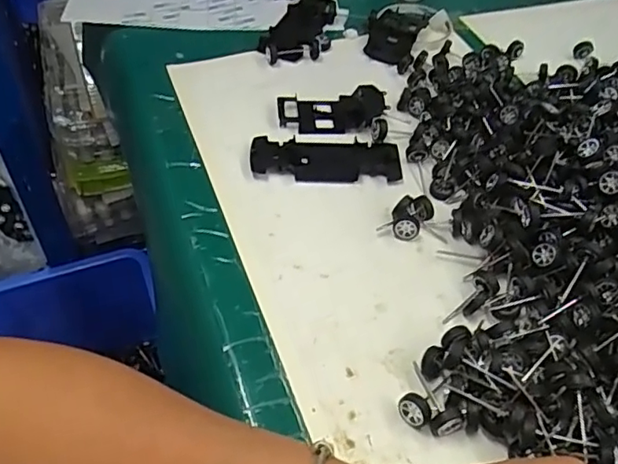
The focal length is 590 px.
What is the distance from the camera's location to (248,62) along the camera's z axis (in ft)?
1.925

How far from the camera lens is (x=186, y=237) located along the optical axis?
438 mm

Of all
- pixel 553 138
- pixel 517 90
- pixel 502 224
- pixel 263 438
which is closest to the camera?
pixel 263 438

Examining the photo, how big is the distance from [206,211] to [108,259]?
0.578m

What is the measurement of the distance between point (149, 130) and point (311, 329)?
25.6cm

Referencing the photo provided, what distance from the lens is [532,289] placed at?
40.9cm

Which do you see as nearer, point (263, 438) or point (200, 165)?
point (263, 438)

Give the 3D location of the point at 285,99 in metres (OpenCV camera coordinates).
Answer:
(-0.021, -0.121, 0.537)

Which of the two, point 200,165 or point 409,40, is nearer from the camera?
point 200,165

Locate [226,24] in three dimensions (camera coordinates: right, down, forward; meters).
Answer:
(-0.089, -0.224, 0.636)

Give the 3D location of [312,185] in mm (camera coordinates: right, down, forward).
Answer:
(3, -38, 483)

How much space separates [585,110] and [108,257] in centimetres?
75.2

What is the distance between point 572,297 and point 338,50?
0.353 meters

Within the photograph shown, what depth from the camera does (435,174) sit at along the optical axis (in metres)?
0.488

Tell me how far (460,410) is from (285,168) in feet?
0.775

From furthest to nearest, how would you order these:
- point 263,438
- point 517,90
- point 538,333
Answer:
point 517,90, point 538,333, point 263,438

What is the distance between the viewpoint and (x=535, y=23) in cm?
67.7

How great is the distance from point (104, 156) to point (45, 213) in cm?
19.1

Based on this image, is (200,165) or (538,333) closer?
(538,333)

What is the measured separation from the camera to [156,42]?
1.989 ft

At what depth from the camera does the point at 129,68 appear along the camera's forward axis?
2.008 feet

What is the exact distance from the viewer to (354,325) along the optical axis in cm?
39.7

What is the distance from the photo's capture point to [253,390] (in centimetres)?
36.3
